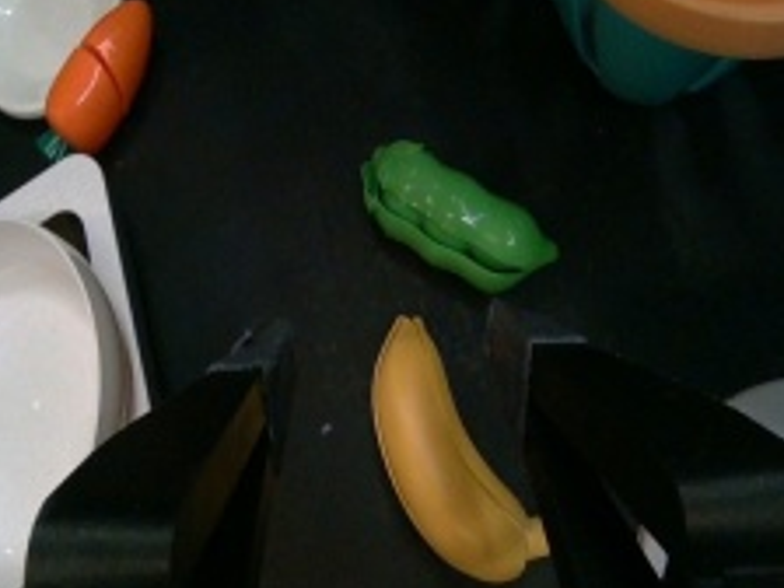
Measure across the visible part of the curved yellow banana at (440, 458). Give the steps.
Real size ~ 3.5 cm
Edges: (393, 487), (471, 440)
Size in the image = sqrt((471 - 393)**2 + (487 - 440)**2) = 91 px
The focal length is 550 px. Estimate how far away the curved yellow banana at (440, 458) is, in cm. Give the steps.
Distance = focal length * real size / size in the image = 550 * 3.5 / 91 = 21.2 cm
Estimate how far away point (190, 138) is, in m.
0.318
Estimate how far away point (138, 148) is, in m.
0.324
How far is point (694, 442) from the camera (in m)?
0.079
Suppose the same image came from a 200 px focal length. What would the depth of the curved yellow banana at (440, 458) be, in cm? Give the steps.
Distance = focal length * real size / size in the image = 200 * 3.5 / 91 = 7.7 cm
